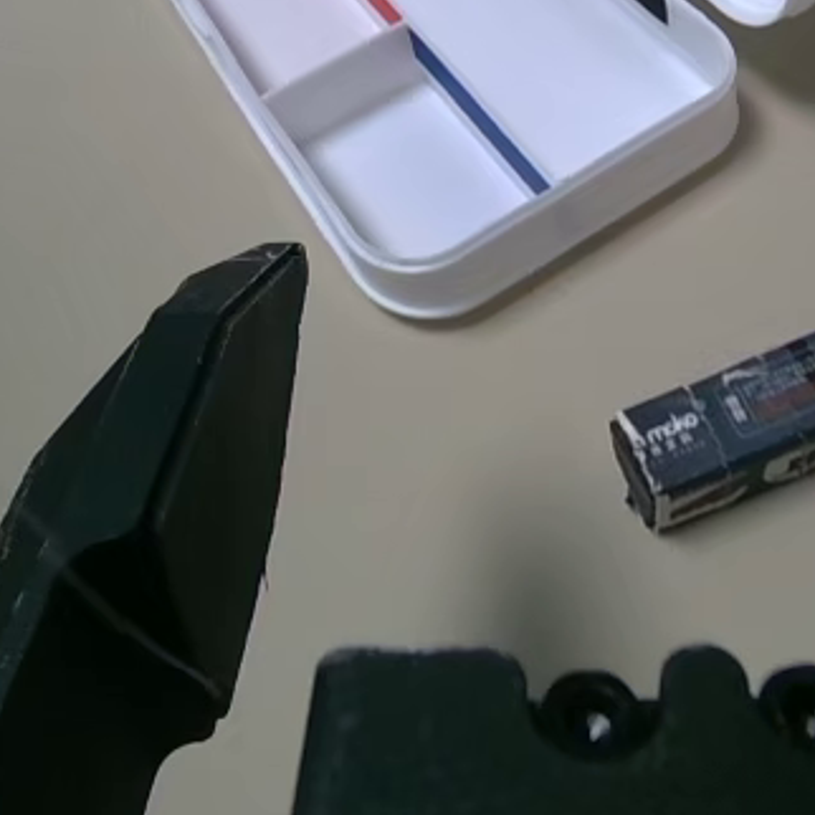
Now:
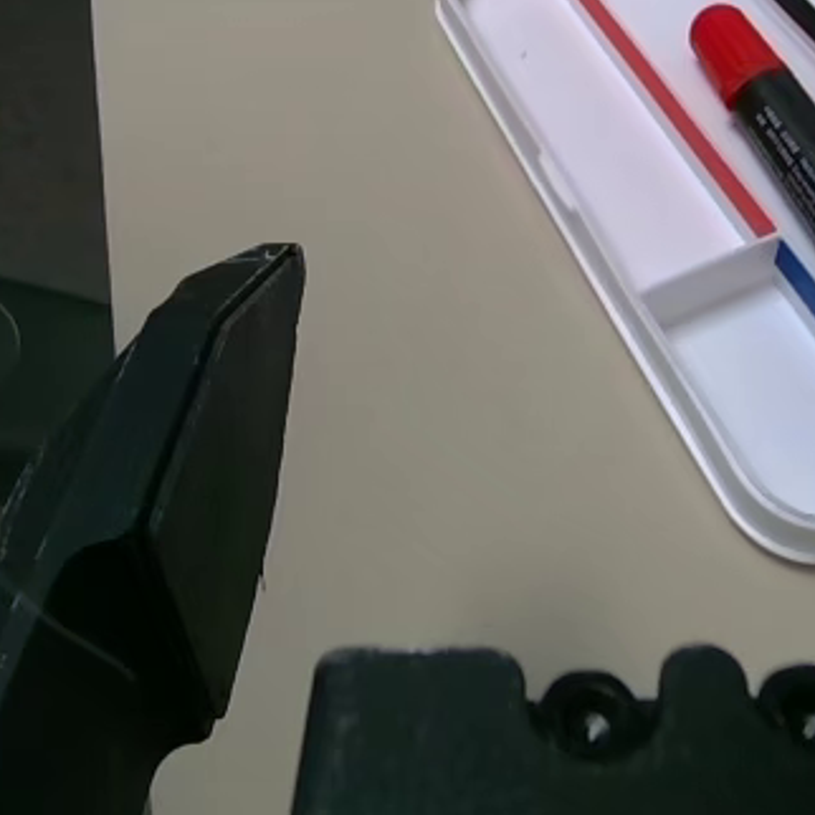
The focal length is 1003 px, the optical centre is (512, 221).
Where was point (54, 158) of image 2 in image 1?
out of view
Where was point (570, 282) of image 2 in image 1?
[227, 114]
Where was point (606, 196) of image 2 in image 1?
[265, 31]
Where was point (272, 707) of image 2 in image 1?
out of view
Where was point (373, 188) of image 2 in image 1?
[42, 67]
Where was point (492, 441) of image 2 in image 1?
[142, 269]
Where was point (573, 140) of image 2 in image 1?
out of view
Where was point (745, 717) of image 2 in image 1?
on the gripper
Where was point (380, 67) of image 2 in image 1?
out of view
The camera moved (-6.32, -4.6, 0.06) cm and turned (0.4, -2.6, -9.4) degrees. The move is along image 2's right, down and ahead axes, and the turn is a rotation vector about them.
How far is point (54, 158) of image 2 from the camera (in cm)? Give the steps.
Match in image 1: out of view, so can't triangulate
Estimated depth ≈ 134.0 cm
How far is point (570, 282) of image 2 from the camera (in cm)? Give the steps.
Match in image 1: (227, 114)
Lens distortion: small
Corrected for the turn = (227, 114) rotated by (-0.4, 2.6, 9.4) degrees = (296, 81)
Shift in x = 296 - 570 = -274 px
Pixels from centre = 296 - 512 = -216 px
Depth = (focal length * move right - pixels from centre * move ahead) / shift = (1003 * (-6.32) - (-216) * 0.06) / (-274) = (-6338.96 - (-12.96)) / (-274) = -6326 / (-274) = 23.1 cm
